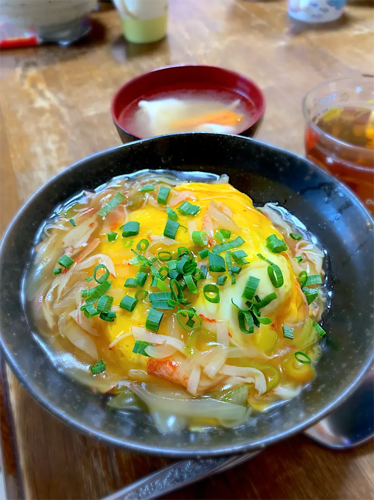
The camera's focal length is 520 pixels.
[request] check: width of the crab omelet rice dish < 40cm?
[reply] Yes.
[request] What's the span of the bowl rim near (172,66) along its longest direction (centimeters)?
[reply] 11.6cm.
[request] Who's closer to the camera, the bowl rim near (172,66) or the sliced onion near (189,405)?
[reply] The sliced onion.
